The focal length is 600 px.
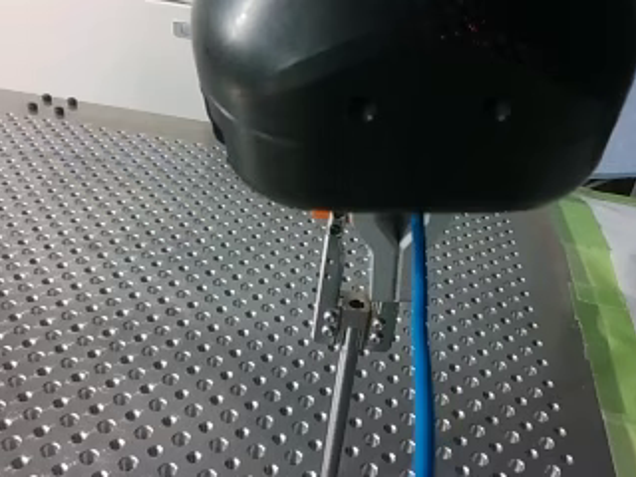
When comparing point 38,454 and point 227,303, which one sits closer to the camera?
point 38,454

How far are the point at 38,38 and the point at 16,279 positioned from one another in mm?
858

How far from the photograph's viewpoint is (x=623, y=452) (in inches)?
13.29

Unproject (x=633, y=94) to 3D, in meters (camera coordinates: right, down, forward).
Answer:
(0.411, -0.188, 0.777)

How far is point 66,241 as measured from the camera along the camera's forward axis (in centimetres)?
47.1

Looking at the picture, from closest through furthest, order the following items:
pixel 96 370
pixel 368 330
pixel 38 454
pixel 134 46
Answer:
pixel 368 330 → pixel 38 454 → pixel 96 370 → pixel 134 46

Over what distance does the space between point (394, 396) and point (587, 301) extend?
0.204 m

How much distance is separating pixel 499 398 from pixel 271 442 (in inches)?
5.68

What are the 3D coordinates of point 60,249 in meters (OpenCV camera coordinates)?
(-0.190, 0.008, 0.460)

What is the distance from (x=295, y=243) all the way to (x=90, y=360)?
0.191 metres

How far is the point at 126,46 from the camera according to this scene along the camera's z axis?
44.56 inches

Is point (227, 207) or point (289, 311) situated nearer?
point (289, 311)

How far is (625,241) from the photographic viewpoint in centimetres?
56.4

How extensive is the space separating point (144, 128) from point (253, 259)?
0.906 feet

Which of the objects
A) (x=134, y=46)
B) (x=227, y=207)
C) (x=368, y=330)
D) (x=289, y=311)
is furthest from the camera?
(x=134, y=46)

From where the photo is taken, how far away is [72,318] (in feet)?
1.292

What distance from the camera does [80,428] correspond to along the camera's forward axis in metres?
0.321

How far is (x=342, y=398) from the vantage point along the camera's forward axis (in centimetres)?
25.7

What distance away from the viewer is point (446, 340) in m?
0.409

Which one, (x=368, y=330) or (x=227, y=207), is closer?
(x=368, y=330)

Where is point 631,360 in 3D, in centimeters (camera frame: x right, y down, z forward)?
(21.8, 8.5, 41.0)

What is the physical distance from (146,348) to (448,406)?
0.188 m

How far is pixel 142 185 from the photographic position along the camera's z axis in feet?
1.826
